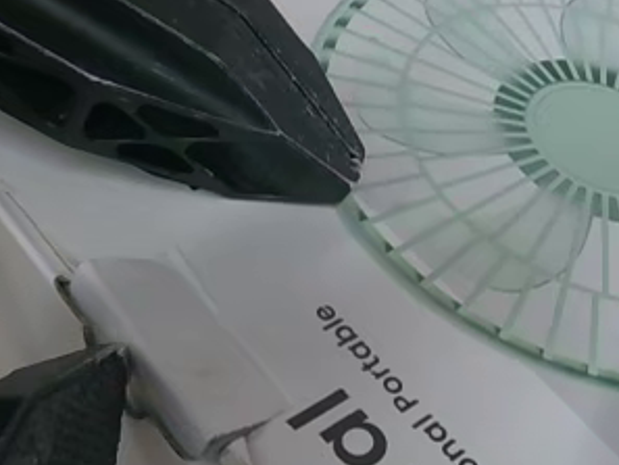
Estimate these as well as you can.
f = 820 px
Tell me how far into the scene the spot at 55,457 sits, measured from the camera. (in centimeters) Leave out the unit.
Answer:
7.7
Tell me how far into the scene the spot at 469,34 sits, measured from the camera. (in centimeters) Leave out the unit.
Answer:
16.0
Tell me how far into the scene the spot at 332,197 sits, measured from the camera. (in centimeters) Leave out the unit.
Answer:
12.4
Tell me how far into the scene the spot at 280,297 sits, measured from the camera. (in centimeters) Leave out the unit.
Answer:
11.4
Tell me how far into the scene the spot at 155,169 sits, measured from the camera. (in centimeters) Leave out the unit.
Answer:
12.2
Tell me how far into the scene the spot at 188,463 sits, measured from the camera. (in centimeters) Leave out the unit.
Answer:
9.7
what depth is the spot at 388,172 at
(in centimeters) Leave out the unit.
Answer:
13.3
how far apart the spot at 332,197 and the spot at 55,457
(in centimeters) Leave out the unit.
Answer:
6.1
